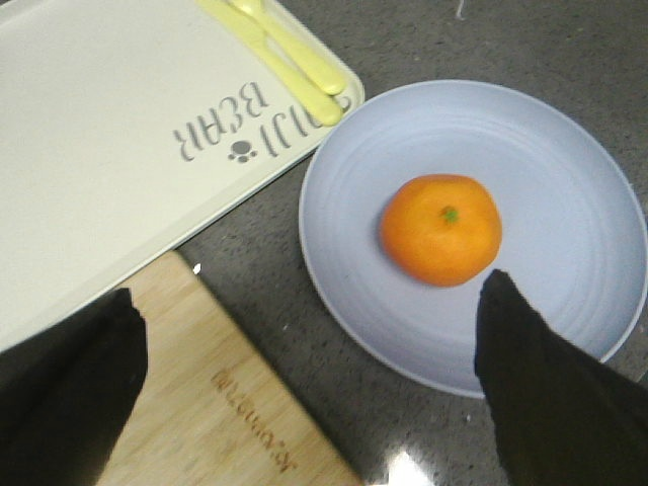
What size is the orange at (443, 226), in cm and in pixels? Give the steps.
True size ~ 7.0 cm
Endpoints: (402, 268), (483, 187)
Apparent size = sqrt((483 - 402)**2 + (268 - 187)**2) = 115 px
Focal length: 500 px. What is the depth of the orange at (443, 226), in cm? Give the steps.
Depth = focal length * true size / apparent size = 500 * 7.0 / 115 = 30.4 cm
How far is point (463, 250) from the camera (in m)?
0.288
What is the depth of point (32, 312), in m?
0.321
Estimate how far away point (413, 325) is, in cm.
32.1
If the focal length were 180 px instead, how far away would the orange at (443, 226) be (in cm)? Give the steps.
Depth = focal length * true size / apparent size = 180 * 7.0 / 115 = 11.0 cm
